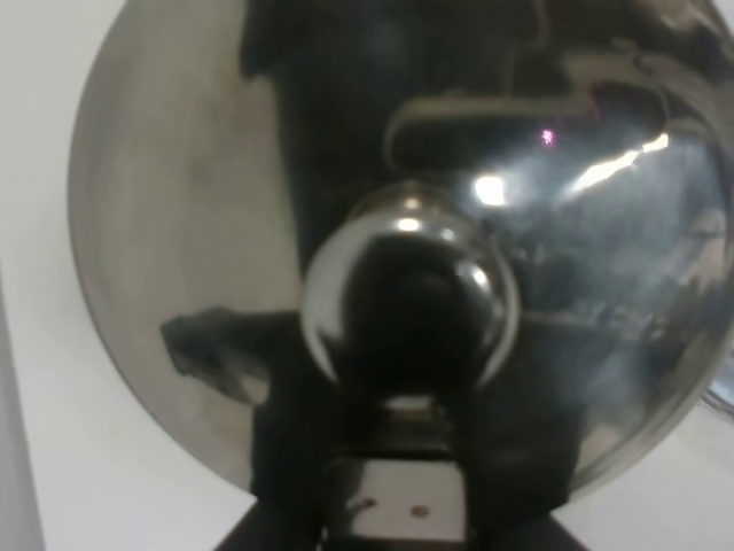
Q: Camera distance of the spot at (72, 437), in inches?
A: 11.1
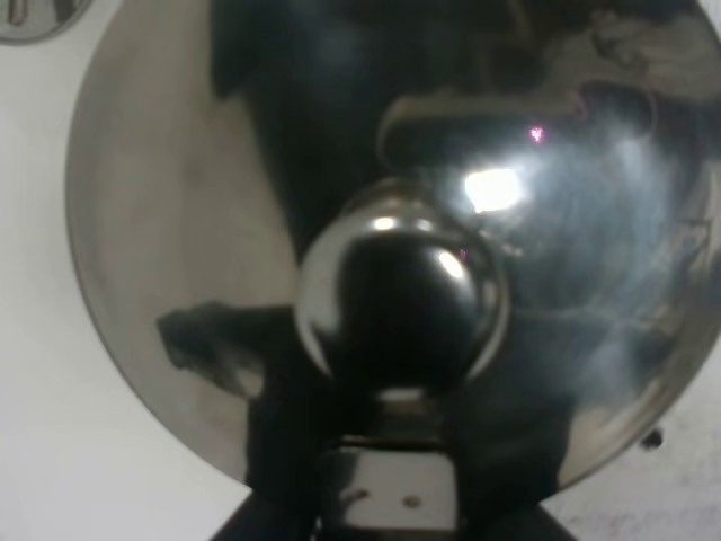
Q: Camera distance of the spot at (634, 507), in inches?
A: 9.6
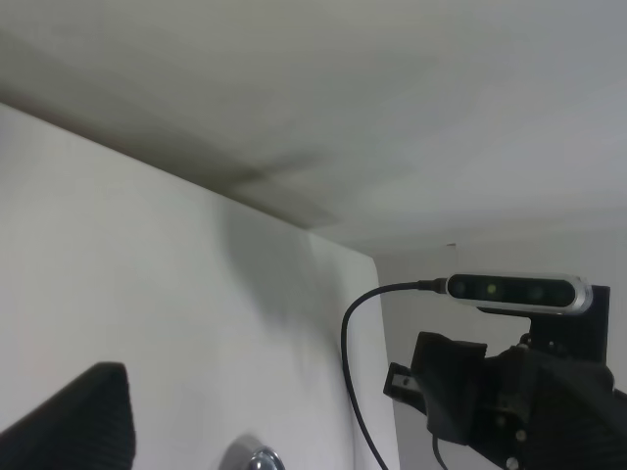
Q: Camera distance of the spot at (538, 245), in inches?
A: 31.6
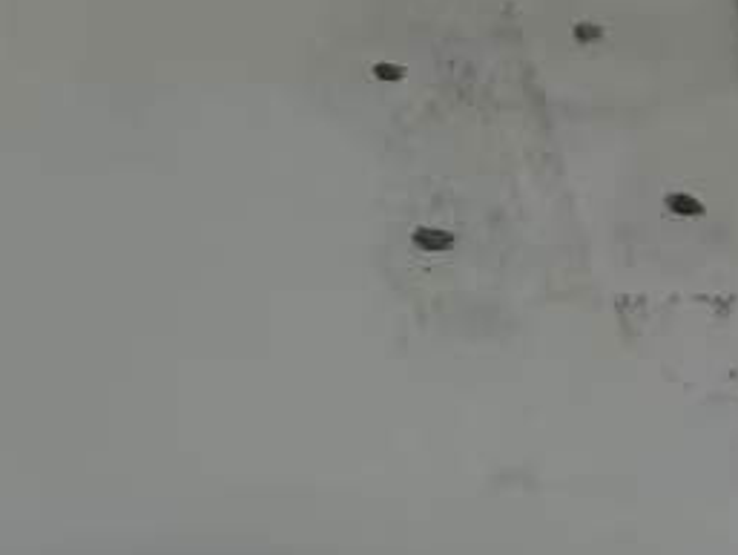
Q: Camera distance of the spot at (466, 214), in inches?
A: 18.8
